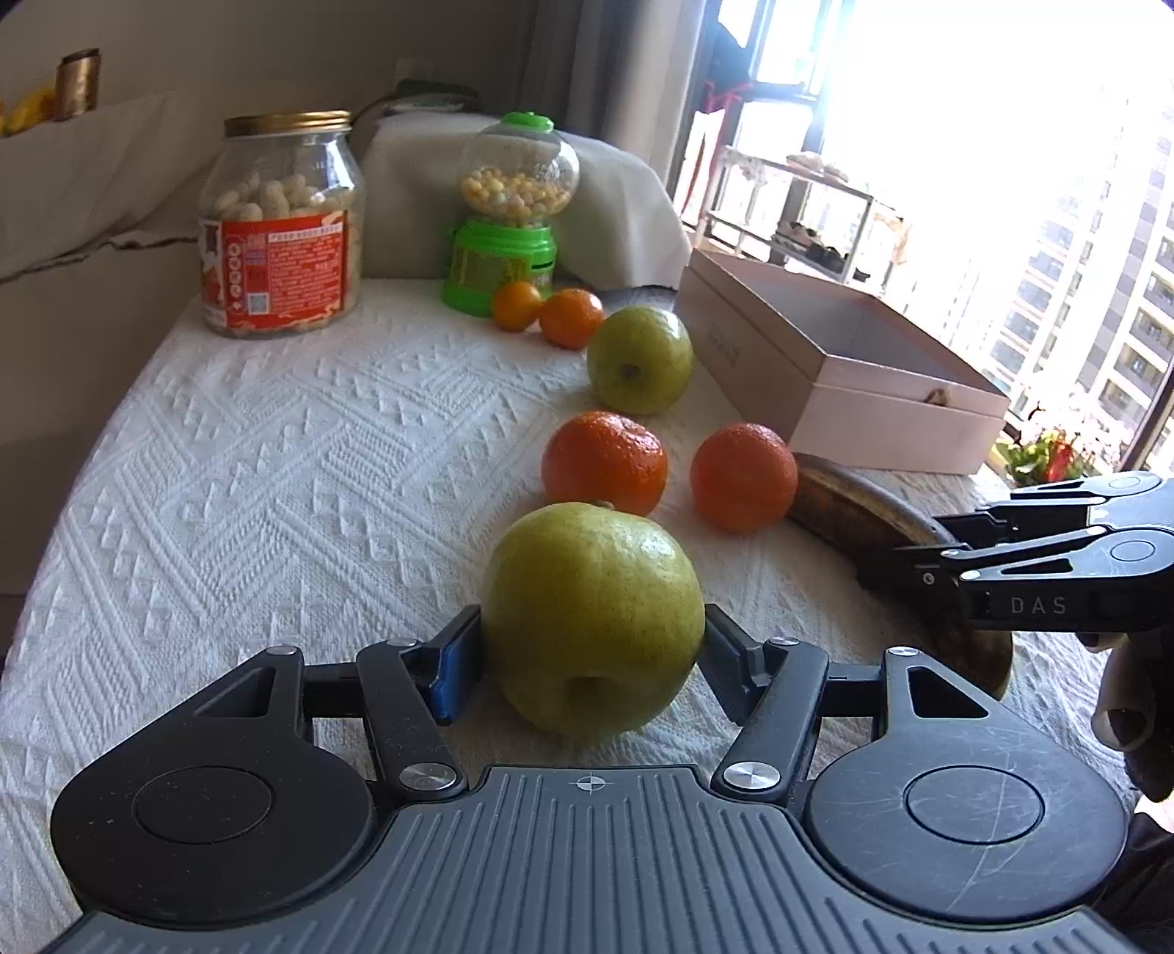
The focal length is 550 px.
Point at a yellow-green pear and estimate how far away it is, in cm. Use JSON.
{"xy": [588, 602], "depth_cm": 10.8}
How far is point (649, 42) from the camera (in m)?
0.48
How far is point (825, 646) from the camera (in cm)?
19.1
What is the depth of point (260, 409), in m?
0.24
